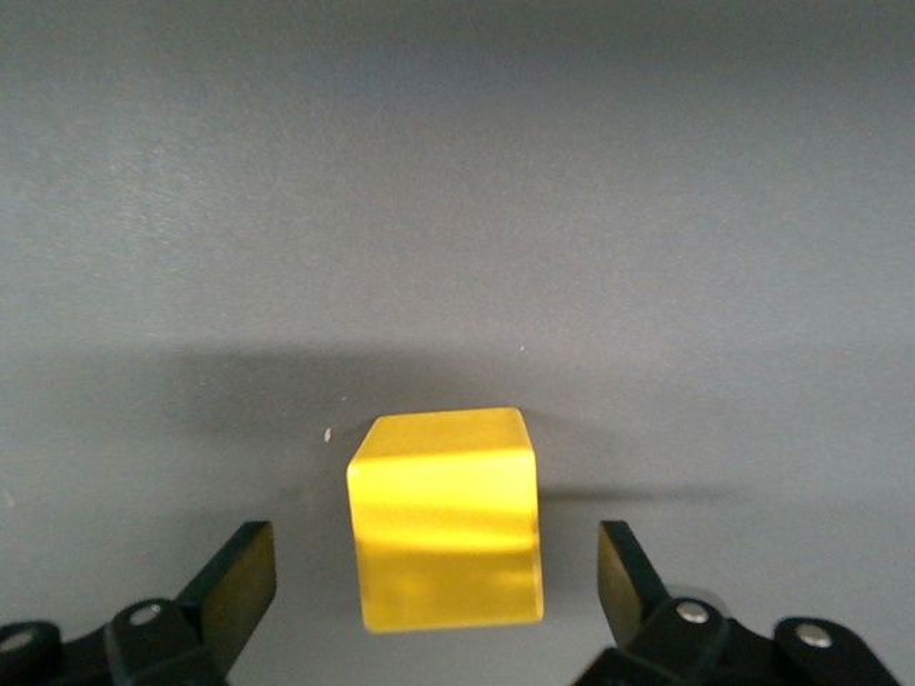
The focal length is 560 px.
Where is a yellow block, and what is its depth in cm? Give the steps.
Location: (439, 482)
Opposite edges: (353, 526), (537, 513)
Size in the image = sqrt((537 - 353)**2 + (526 - 513)**2) = 184 px
Real size ~ 4.8 cm
Distance from the camera = focal length * real size / size in the image = 560 * 4.8 / 184 = 14.6 cm
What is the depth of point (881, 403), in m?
0.192
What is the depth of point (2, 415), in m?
0.194
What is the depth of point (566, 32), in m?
0.179
